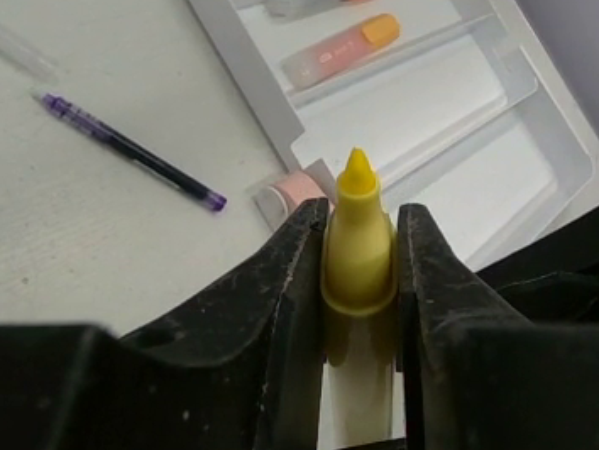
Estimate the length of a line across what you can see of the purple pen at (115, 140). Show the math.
Real size ≈ 11.8 cm
Opposite edges: (37, 93), (222, 205)
Size in pixels = √((222 - 37)² + (205 - 93)²) = 216 px
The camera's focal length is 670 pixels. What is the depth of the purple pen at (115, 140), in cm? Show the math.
Distance = focal length × real size / size in pixels = 670 × 11.8 / 216 = 36.6 cm
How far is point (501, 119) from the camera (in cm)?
60.8
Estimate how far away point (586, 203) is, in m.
0.649
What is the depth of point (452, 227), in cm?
51.7
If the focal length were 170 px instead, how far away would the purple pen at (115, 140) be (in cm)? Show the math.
Distance = focal length × real size / size in pixels = 170 × 11.8 / 216 = 9.3 cm
